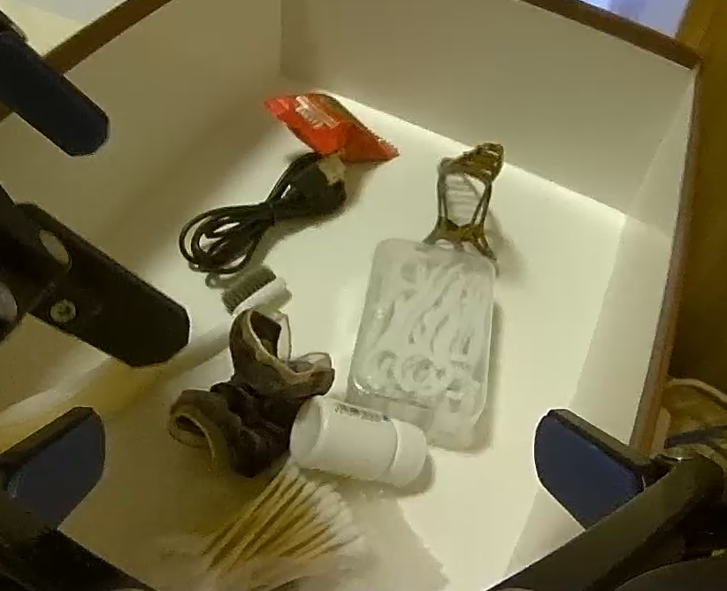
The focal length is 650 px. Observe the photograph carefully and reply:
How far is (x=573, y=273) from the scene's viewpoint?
13.57 inches

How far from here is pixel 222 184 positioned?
0.356 metres

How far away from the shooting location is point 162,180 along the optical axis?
34.3cm

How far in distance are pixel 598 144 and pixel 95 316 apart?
0.307m

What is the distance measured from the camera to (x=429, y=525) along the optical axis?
10.09 inches

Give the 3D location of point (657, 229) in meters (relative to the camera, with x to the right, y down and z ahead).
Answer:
(0.123, -0.026, 0.257)

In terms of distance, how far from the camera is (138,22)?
10.53 inches

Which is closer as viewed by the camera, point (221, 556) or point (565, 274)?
point (221, 556)

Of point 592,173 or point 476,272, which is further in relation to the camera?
point 592,173

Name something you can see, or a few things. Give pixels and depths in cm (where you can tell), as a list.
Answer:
- red snack packet (325, 121): 33.9 cm
- black cable (264, 218)
- brown-rimmed white box (667, 175)
- dark scrunchie (251, 395): 24.8 cm
- clear floss-pick case (432, 333)
- white pill bottle (358, 440): 24.3 cm

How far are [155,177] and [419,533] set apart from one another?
0.223 meters

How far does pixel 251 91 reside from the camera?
1.292ft

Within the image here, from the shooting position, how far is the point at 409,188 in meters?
0.369

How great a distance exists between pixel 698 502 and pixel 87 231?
291 mm

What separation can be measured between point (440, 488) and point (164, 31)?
242mm

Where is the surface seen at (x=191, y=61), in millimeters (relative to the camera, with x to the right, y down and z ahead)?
(-88, -121, 321)

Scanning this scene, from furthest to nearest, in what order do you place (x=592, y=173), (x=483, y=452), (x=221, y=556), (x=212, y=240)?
(x=592, y=173), (x=212, y=240), (x=483, y=452), (x=221, y=556)

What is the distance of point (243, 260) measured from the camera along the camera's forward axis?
1.054 ft
